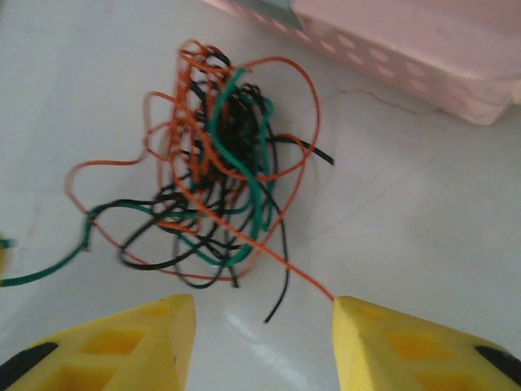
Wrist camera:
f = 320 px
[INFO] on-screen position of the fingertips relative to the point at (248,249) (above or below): below
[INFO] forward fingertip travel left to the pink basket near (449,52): 0.5 centimetres
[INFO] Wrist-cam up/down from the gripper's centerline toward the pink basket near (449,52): up
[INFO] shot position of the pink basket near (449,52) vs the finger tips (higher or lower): higher
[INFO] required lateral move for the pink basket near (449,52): right
